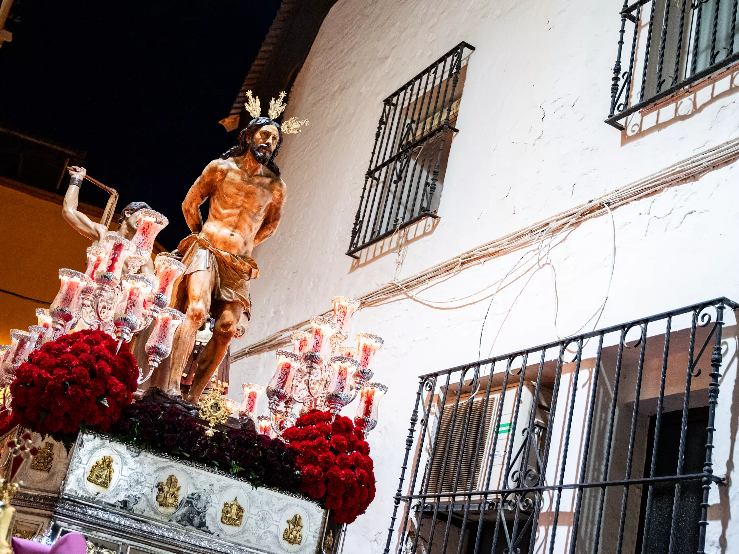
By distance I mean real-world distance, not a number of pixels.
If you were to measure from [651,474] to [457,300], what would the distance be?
2.32 metres

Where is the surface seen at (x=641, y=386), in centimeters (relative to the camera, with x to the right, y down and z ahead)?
(143, 58, 458)

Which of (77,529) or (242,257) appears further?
(242,257)

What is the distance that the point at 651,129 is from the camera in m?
5.03

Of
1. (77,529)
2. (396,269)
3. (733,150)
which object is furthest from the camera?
(396,269)

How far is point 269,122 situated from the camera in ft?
18.0

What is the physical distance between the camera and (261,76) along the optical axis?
12388 millimetres

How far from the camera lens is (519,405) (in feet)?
16.4

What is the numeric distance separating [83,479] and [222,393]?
1.30 metres

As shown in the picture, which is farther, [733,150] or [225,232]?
[225,232]

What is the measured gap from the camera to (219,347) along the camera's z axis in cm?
512

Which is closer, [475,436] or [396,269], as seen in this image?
[475,436]

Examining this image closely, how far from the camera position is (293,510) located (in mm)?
4406

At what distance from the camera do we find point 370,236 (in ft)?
25.2

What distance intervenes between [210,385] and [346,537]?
1.74 m

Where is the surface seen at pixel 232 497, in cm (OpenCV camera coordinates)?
(-67, 108, 423)

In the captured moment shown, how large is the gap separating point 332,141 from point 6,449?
237 inches

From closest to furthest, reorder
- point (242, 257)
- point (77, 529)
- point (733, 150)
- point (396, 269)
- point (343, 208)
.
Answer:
point (77, 529), point (733, 150), point (242, 257), point (396, 269), point (343, 208)

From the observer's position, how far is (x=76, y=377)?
381cm

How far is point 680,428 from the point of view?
4.58 metres

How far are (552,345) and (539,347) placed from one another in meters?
0.10

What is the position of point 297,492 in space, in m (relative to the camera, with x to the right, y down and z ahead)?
(-0.37, 1.11, 4.45)

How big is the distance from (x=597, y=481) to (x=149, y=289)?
2498 millimetres
